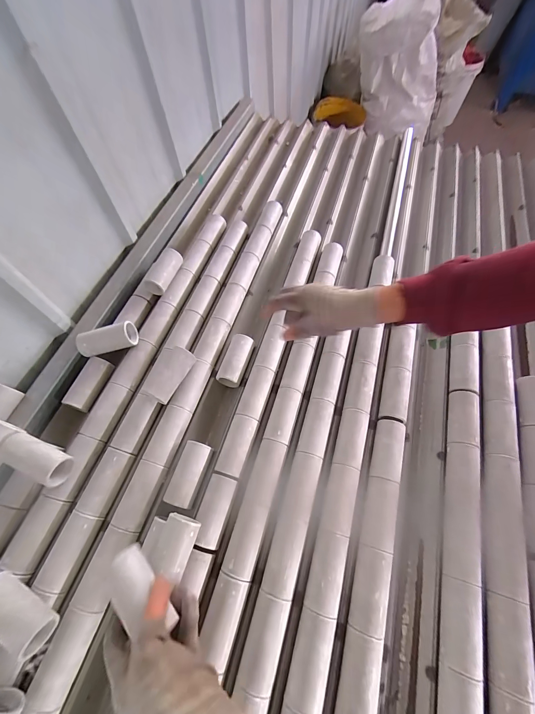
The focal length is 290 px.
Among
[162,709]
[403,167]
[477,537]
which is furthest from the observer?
[403,167]

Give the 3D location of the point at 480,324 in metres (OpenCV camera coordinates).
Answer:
(0.250, -0.038, 0.343)

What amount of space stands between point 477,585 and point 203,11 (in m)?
1.06

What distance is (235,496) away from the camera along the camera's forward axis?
391mm

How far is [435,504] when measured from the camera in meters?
0.41

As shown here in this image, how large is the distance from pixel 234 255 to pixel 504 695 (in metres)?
0.69

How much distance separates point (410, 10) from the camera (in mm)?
1347

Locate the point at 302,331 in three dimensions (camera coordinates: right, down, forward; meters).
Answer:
(0.047, -0.035, 0.393)

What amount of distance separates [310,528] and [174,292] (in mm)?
434

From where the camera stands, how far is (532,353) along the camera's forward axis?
19.87 inches

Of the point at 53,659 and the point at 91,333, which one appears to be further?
the point at 91,333

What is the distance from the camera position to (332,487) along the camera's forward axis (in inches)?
15.41

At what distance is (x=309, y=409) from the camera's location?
44.4 cm

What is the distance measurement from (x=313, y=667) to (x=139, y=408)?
0.37 m

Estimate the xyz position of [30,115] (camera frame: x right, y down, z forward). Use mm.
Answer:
(-297, -303, 367)

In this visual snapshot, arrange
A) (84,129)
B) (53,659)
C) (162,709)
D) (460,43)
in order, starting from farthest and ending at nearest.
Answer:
(460,43), (84,129), (53,659), (162,709)

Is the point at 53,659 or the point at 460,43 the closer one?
the point at 53,659

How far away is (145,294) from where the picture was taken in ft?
1.75

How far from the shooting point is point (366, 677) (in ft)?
1.01

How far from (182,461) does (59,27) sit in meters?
0.58

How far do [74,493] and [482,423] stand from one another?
0.59m

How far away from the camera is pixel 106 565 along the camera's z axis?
0.35m

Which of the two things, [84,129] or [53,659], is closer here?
[53,659]
